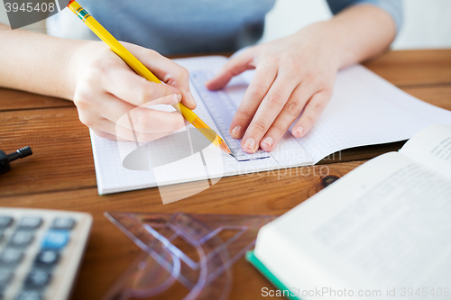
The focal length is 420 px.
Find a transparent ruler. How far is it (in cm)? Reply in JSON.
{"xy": [223, 114], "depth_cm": 44.9}
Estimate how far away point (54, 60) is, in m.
0.429
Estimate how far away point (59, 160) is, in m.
0.373
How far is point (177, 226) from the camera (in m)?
0.315
